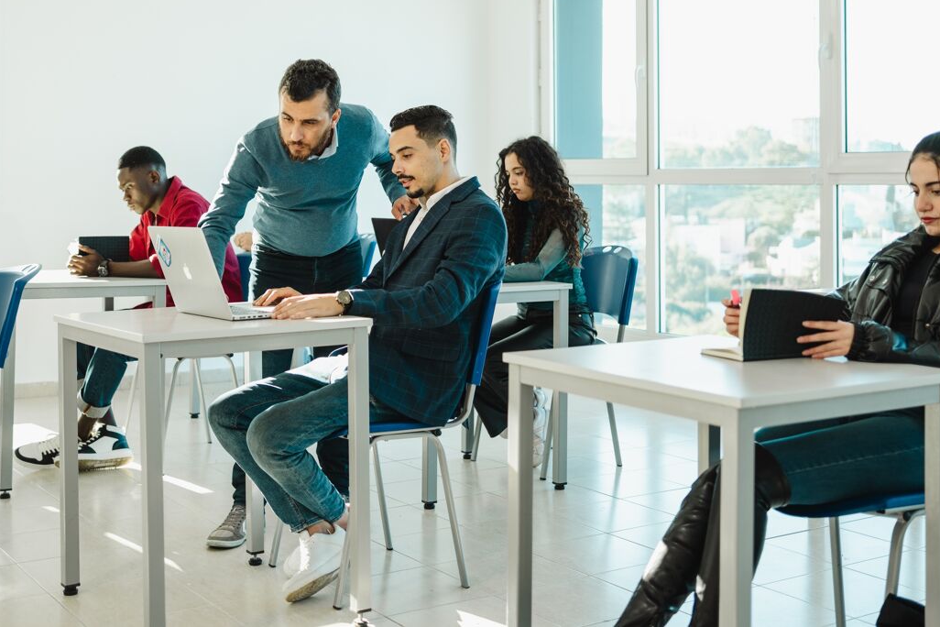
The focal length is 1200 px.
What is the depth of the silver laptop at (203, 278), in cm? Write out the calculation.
Edge pixels: (150, 227), (237, 321)
Actual size ≈ 30.1 cm
Size in the image = √((237 − 150)² + (321 − 227)²) = 128 px
Depth = focal length × actual size ÷ size in the image = 1200 × 30.1 ÷ 128 = 282.2 cm
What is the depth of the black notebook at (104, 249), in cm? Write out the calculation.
Edge pixels: (78, 243), (129, 243)
Actual size ≈ 18.7 cm
Size in the image = 129 − 78 = 51 px
Depth = focal length × actual size ÷ size in the image = 1200 × 18.7 ÷ 51 = 440.0 cm
